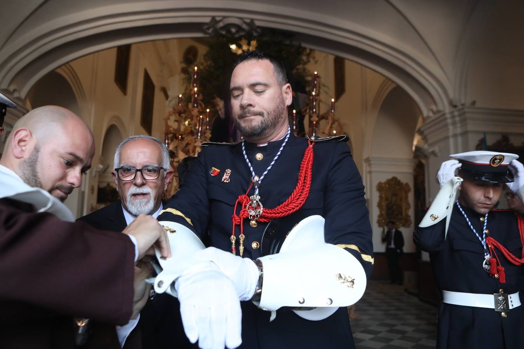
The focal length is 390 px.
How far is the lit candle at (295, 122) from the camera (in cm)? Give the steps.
Edge pixels: (294, 109), (295, 132)
Physical size ≈ 28.1 cm
Apparent size = √((295 − 294)² + (132 − 109)²) = 23 px
Distance = focal length × physical size ÷ apparent size = 390 × 28.1 ÷ 23 = 476.5 cm
